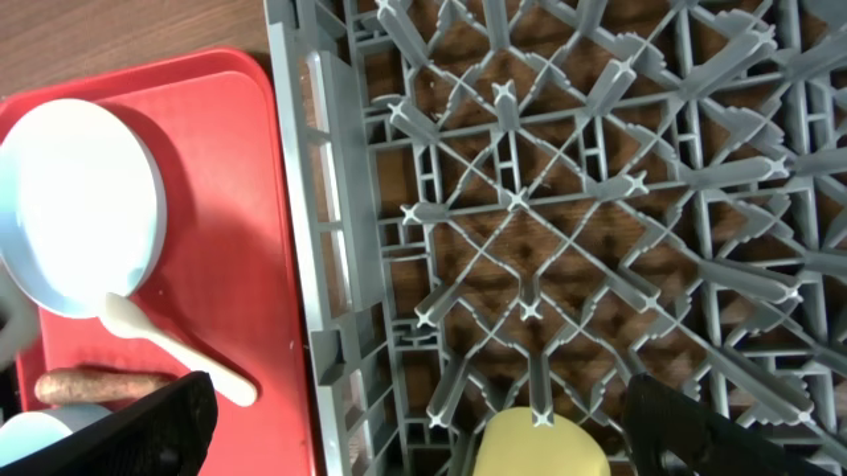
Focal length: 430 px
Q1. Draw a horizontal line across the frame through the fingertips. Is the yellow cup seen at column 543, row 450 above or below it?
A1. below

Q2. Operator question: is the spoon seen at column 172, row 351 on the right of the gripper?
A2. no

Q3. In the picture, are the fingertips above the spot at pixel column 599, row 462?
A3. yes

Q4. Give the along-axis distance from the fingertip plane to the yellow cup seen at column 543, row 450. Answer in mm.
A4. 89 mm

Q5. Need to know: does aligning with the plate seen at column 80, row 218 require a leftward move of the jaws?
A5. yes

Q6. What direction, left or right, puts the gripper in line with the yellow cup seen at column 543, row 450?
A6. right

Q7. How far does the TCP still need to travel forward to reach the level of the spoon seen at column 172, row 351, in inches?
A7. 8.1 in

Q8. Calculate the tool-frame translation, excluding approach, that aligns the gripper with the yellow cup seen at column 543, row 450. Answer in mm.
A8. right by 66 mm; down by 128 mm

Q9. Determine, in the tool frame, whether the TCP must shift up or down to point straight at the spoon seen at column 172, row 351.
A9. down

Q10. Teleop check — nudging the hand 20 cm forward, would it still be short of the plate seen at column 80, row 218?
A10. yes

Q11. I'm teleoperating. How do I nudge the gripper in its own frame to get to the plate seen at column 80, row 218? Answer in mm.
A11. left by 303 mm; down by 71 mm; forward by 276 mm

